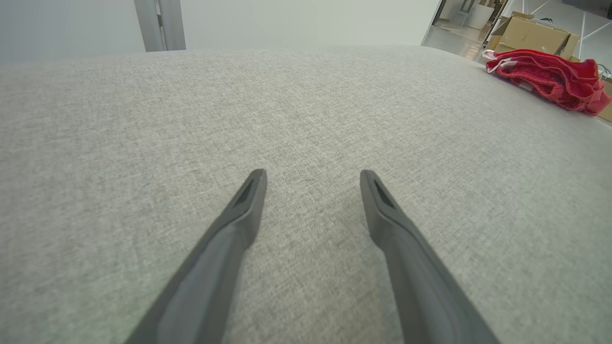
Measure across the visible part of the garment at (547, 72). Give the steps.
True span ≈ 5.8 cm
Edge pixels: (542, 97), (552, 54)
Span in pixels = sqrt((552 - 542)^2 + (97 - 54)^2) = 44 px
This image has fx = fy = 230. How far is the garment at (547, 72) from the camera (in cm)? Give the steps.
Depth = focal length * true span / span in pixels = 230 * 5.8 / 44 = 30.3 cm
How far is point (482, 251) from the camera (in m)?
0.098
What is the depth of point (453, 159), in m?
0.144
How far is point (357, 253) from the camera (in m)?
0.086
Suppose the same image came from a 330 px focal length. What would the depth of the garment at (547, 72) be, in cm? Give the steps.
Depth = focal length * true span / span in pixels = 330 * 5.8 / 44 = 43.5 cm
